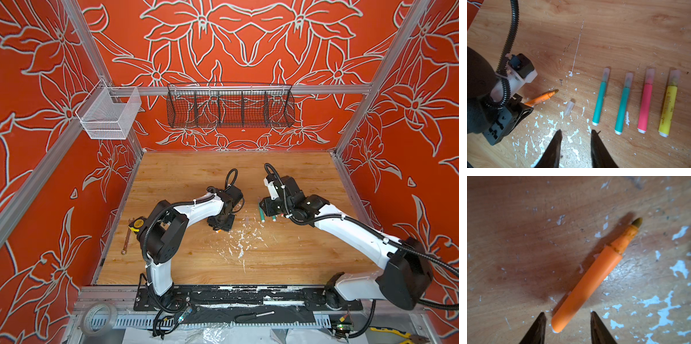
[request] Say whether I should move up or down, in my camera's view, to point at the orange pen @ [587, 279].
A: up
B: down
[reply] A
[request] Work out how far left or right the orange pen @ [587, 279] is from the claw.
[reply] 0.019 meters to the right
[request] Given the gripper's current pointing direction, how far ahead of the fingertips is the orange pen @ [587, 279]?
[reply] 0.008 meters
